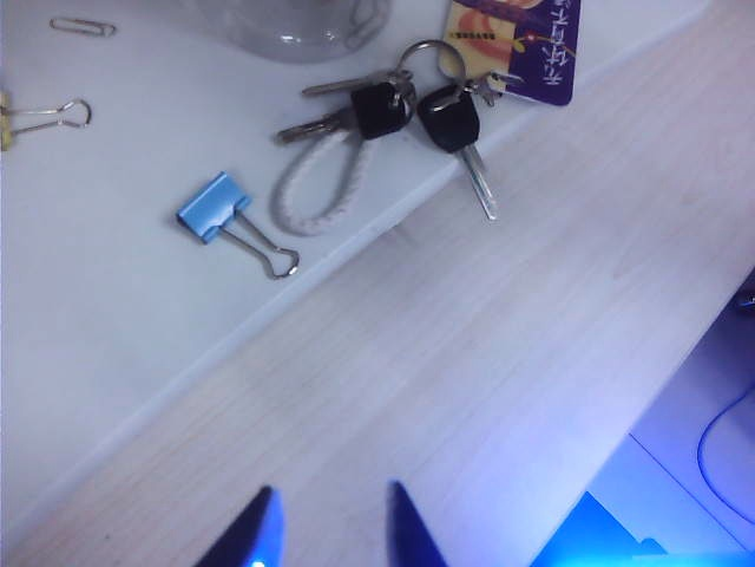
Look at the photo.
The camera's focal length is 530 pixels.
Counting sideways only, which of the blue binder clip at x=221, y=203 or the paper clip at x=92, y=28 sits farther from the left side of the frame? the blue binder clip
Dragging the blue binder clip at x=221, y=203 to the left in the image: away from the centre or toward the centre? away from the centre
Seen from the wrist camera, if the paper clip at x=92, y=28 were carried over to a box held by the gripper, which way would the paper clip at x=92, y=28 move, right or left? right
